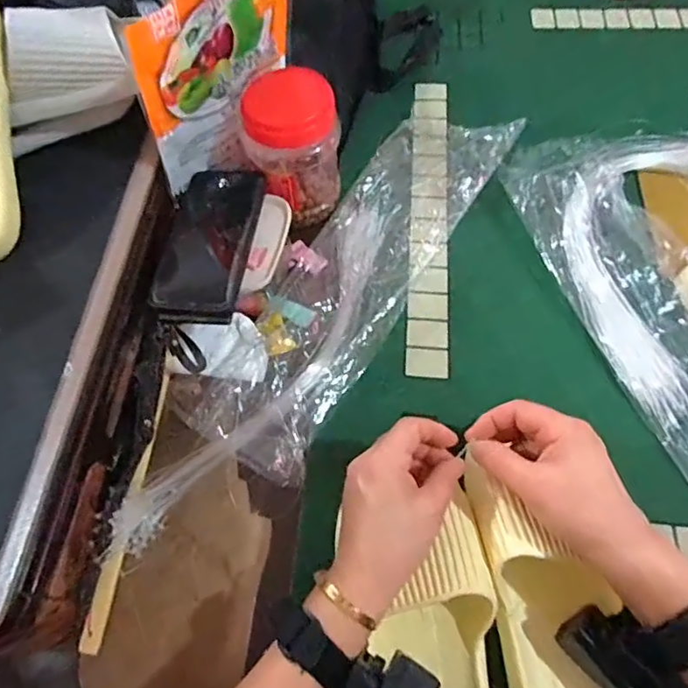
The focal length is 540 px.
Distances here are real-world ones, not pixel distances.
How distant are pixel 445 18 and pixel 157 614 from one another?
777 millimetres

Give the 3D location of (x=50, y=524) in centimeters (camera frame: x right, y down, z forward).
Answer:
(-21.0, 12.9, 37.3)

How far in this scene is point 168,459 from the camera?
0.470m

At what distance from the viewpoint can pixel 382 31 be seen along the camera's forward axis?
0.687 metres

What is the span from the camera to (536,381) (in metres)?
0.504

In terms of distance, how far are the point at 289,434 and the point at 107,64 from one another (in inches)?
13.92

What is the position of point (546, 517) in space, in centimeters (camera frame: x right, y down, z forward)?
(13.0, 11.3, 36.3)

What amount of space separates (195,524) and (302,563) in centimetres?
9.6

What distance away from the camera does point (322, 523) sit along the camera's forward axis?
451 millimetres

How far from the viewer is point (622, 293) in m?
0.515

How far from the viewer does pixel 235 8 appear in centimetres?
45.1

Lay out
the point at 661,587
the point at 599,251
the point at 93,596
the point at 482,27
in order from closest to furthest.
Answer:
the point at 661,587 < the point at 93,596 < the point at 599,251 < the point at 482,27

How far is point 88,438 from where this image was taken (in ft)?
1.355

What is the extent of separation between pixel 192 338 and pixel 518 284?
32.4cm

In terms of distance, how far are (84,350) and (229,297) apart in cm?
12.3

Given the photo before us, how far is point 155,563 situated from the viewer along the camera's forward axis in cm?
44.2

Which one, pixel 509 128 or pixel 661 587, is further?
pixel 509 128

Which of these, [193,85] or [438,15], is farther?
[438,15]

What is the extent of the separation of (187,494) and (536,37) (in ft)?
2.311

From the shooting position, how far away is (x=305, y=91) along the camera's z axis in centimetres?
50.0

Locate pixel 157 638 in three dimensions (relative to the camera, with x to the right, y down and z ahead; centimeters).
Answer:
(-14.9, 23.4, 42.1)

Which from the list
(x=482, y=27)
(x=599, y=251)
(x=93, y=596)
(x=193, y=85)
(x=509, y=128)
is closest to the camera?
(x=93, y=596)

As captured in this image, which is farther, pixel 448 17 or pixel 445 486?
pixel 448 17
